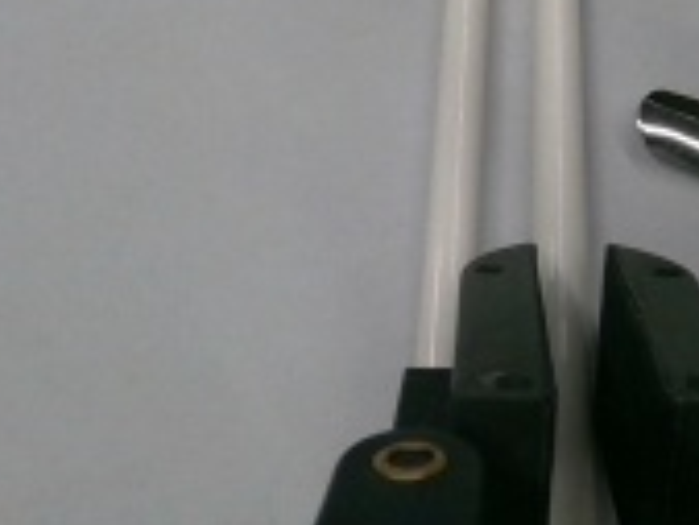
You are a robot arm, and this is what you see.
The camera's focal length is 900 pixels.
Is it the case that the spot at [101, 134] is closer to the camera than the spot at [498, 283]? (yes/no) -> No
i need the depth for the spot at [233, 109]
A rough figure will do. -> 13 cm
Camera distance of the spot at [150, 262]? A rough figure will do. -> 12 cm
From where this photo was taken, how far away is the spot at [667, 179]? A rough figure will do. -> 11 cm
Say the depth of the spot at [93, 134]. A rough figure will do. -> 13 cm
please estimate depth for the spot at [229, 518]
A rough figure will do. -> 11 cm
